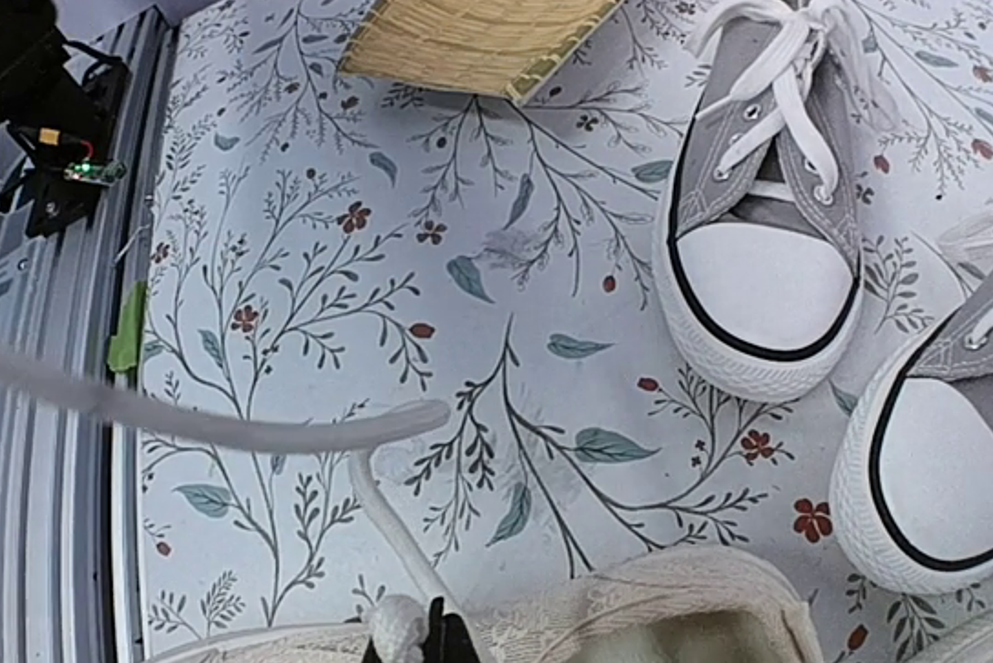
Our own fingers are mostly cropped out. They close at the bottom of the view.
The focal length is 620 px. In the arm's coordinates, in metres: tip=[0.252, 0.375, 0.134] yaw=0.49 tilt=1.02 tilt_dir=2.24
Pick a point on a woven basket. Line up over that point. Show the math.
Woven basket: pixel (493, 4)
Spot straight below the gripper: (486, 647)
Error right in the picture ≈ 0.026 m
Error up in the picture ≈ 0.370 m
Picture right, in the arm's axes = (cos(yaw), sin(yaw)) = (cos(0.49), sin(0.49)) = (0.882, 0.471)
Picture up, in the arm's axes = (-sin(yaw), cos(yaw)) = (-0.471, 0.882)
Move = error right × picture right + error up × picture up = 0.026 × (0.882, 0.471) + 0.370 × (-0.471, 0.882) = (-0.151, 0.339) m
Target = tip + move = (0.252, 0.375) + (-0.151, 0.339) = (0.101, 0.714) m
Distance to move = √((-0.151)² + 0.339²) = 0.371 m
Lined up before the move (within 0.02 m)? 0.371 ≥ 0.02, so no
